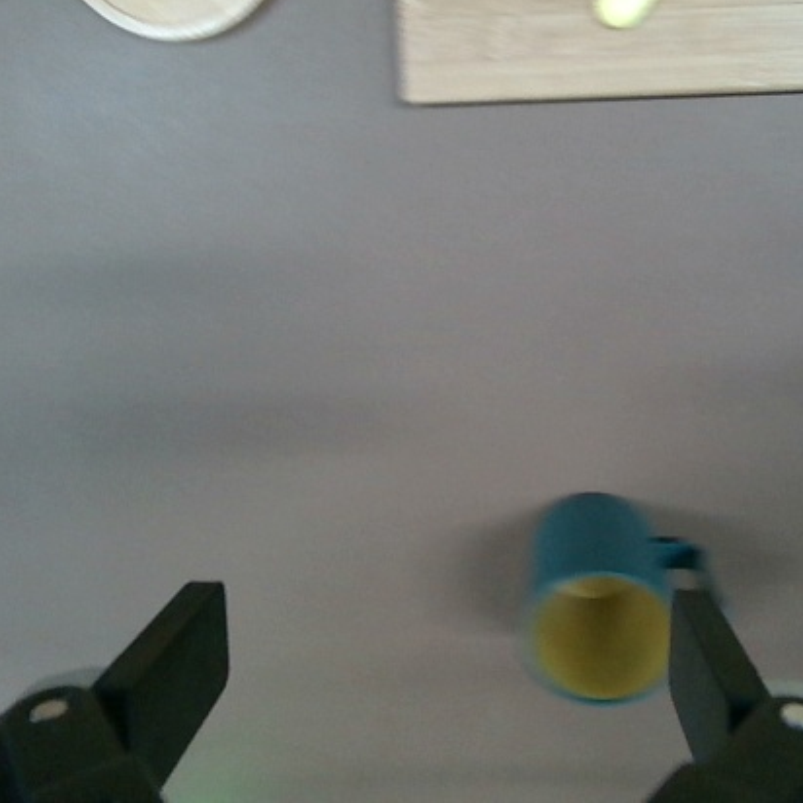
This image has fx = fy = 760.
What forward distance along the approach axis separates the fingertips from the dark teal cup? Round it. Answer: around 31 centimetres
How far is the dark teal cup displaced sideways from the gripper fingers? Round it. Answer: 7 centimetres right
